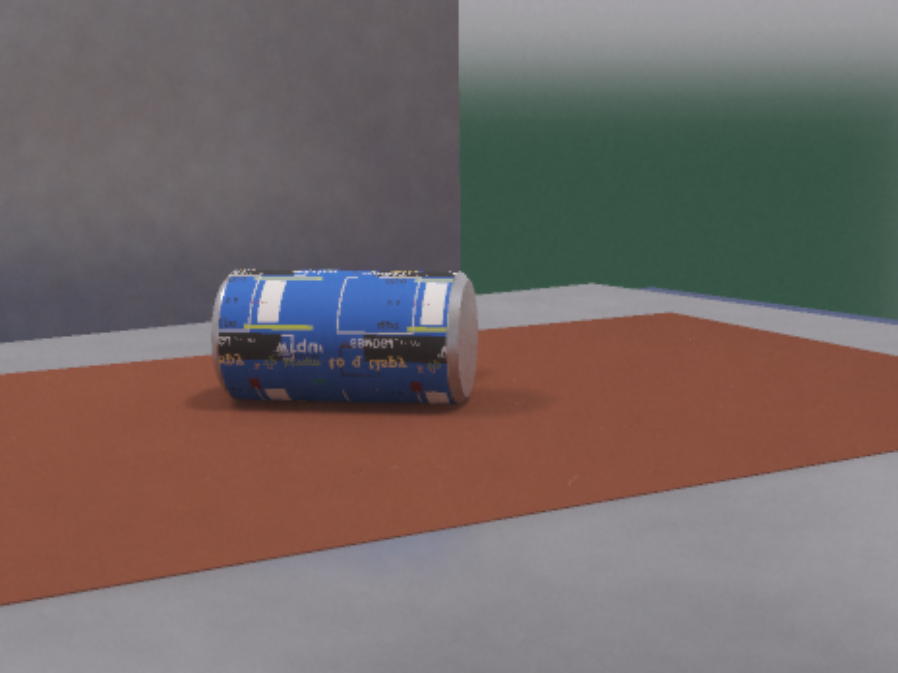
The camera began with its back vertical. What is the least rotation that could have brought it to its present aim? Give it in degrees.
9 deg
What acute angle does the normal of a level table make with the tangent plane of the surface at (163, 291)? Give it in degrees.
0 deg
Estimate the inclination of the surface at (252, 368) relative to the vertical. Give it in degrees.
21 deg
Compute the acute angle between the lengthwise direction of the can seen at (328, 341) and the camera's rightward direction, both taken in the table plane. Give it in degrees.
11 deg
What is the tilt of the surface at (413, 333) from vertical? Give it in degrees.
12 deg
